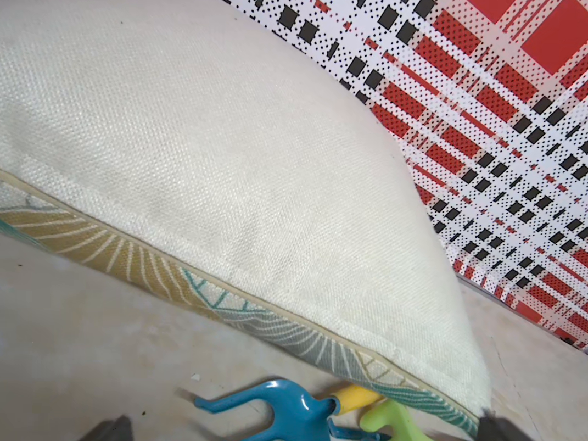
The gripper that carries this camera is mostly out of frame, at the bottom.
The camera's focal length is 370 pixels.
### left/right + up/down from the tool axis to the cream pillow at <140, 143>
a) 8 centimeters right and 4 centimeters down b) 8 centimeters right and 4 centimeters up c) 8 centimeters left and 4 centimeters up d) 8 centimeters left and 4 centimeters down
c

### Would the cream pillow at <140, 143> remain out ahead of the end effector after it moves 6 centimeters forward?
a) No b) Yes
b

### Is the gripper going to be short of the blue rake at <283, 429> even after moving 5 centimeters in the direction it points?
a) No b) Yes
b

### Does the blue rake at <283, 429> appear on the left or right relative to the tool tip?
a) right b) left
b

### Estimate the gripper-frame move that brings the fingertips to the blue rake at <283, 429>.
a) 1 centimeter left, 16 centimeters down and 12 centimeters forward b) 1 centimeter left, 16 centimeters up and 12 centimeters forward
a

